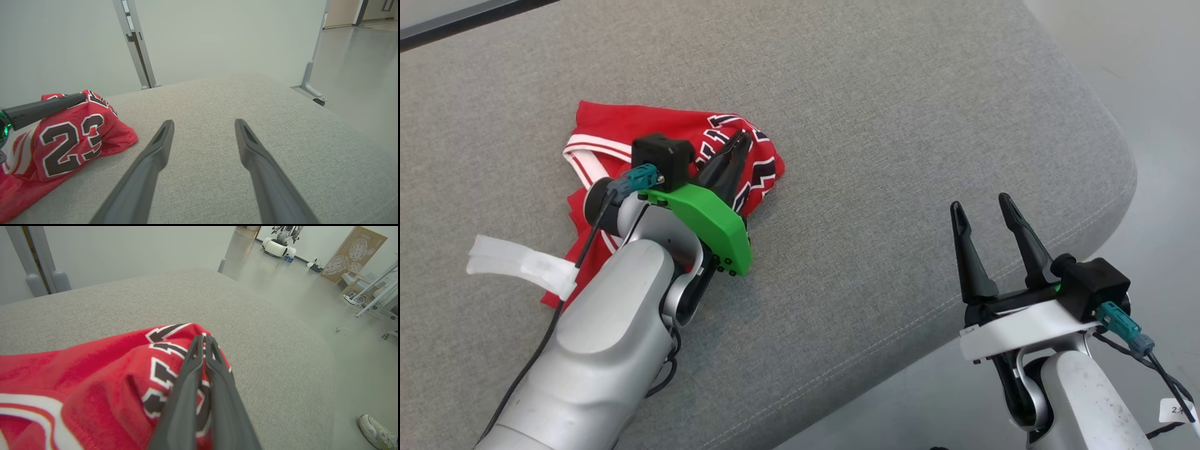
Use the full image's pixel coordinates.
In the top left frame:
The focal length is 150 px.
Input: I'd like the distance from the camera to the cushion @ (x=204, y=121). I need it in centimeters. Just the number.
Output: 30.3
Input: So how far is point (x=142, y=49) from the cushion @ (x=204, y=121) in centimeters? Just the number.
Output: 61.7
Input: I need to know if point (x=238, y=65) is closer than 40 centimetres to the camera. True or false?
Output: false
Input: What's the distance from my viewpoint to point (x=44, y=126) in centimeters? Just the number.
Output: 18.0
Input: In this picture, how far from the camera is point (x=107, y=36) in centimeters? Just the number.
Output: 68.7
